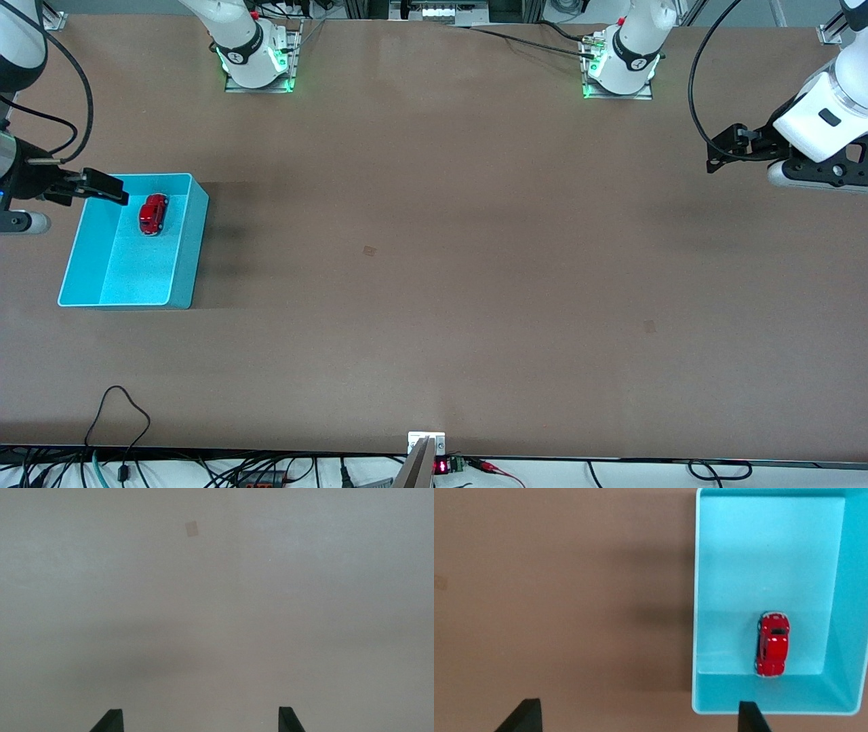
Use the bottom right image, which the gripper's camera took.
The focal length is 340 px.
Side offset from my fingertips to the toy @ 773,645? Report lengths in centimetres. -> right by 18.3cm
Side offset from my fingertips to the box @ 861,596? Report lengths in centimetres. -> right by 28.8cm
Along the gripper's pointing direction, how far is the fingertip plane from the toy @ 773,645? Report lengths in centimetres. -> 35.0cm
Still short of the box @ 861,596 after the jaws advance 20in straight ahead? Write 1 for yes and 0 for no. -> 0
